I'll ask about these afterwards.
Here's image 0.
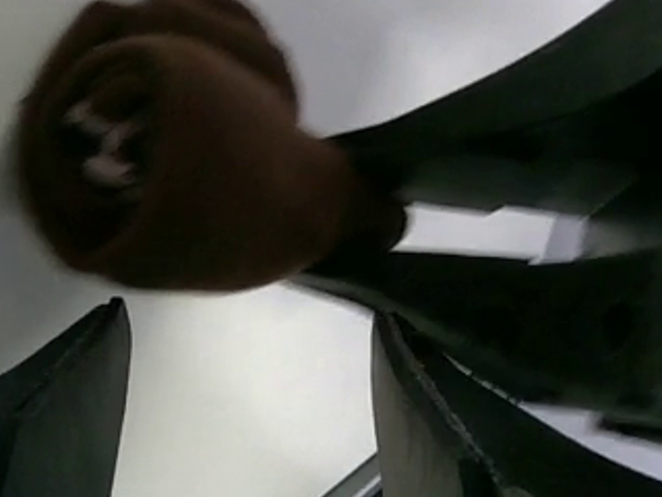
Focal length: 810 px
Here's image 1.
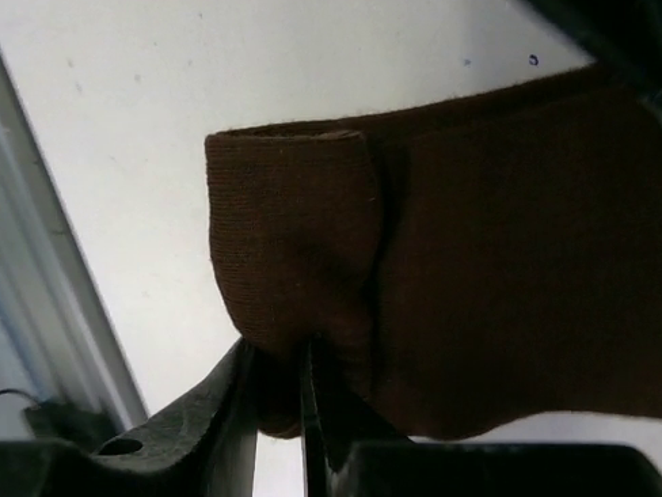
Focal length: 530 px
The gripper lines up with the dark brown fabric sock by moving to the right.
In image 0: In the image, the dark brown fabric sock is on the left.
